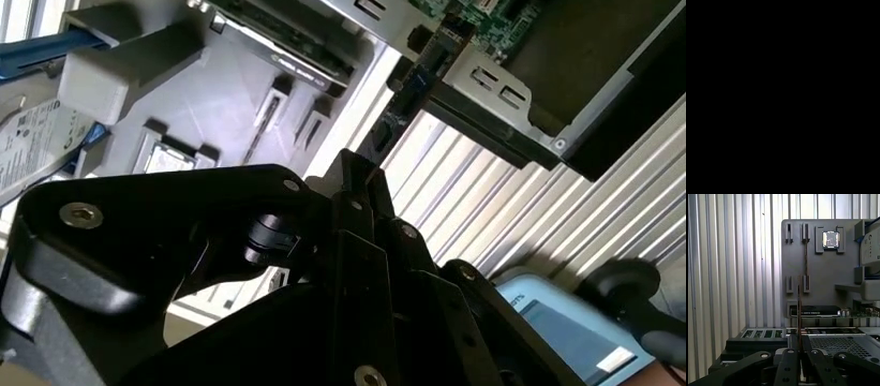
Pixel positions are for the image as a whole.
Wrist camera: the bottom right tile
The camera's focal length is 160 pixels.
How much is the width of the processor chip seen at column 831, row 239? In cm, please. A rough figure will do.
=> About 3 cm
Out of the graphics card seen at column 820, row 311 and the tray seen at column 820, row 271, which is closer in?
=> The graphics card
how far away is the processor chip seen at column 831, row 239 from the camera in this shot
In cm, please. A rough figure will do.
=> About 34 cm
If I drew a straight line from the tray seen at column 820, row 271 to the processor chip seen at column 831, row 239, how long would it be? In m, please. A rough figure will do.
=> About 0.07 m
